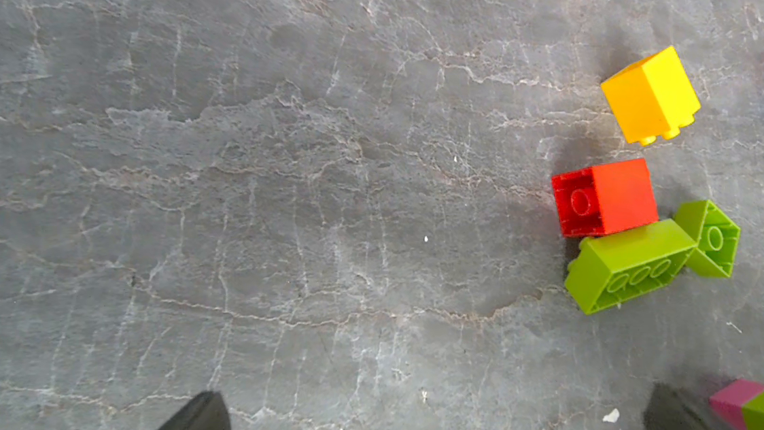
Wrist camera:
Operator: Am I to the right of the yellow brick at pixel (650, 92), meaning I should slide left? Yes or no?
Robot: no
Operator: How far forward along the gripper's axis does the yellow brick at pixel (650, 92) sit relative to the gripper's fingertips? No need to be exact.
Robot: Still 18 centimetres.
